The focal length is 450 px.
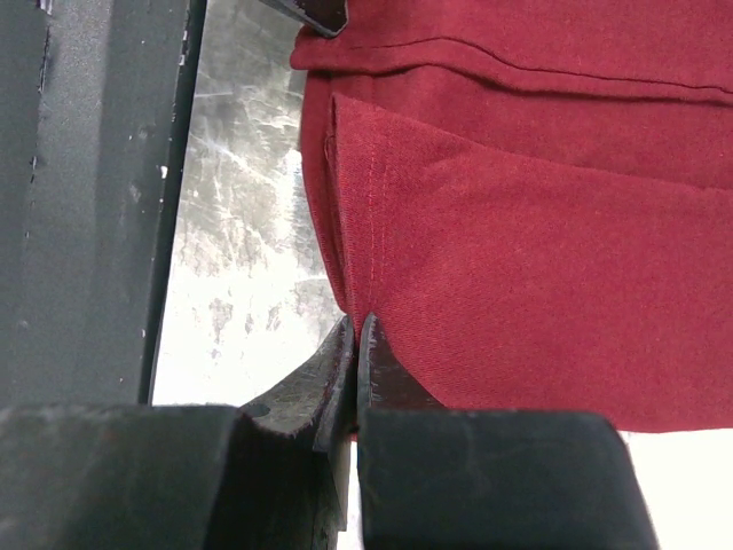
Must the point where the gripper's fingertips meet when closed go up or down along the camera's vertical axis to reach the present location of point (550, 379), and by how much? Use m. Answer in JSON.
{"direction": "down", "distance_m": 0.028}

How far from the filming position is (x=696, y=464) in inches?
8.52

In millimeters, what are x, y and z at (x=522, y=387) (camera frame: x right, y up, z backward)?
(64, -50, -195)

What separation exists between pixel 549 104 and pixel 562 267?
2.84 inches

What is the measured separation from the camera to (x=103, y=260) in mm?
216

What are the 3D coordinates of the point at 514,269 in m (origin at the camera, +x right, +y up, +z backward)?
(0.059, 0.001, -0.192)

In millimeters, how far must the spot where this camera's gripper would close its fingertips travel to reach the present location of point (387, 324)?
25

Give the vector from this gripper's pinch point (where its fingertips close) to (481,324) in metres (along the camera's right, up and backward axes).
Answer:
(0.050, -0.003, -0.040)

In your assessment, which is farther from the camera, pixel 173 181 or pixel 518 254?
pixel 173 181

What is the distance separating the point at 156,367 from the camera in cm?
22.2

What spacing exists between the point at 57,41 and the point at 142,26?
0.040m

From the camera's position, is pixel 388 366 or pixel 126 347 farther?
pixel 126 347

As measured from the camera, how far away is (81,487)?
30 millimetres

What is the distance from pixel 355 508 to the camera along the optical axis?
62mm

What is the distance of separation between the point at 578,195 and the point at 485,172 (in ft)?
0.142

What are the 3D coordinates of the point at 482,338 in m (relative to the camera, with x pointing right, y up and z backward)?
(0.045, -0.028, -0.190)

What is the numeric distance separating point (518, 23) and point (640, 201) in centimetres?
9.4

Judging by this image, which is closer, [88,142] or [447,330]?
[447,330]

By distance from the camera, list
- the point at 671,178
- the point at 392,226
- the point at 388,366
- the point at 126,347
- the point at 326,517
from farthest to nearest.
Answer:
the point at 126,347, the point at 671,178, the point at 392,226, the point at 388,366, the point at 326,517

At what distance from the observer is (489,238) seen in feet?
0.625

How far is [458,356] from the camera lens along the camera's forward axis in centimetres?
18.7

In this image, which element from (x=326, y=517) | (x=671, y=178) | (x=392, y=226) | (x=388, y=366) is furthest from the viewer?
(x=671, y=178)

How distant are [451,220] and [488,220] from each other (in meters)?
0.016

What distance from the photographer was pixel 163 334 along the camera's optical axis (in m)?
0.221

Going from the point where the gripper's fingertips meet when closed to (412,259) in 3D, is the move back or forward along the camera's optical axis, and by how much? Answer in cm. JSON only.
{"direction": "forward", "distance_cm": 3.0}

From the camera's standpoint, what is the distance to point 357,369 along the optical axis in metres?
0.103

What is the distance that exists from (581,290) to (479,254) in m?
0.048
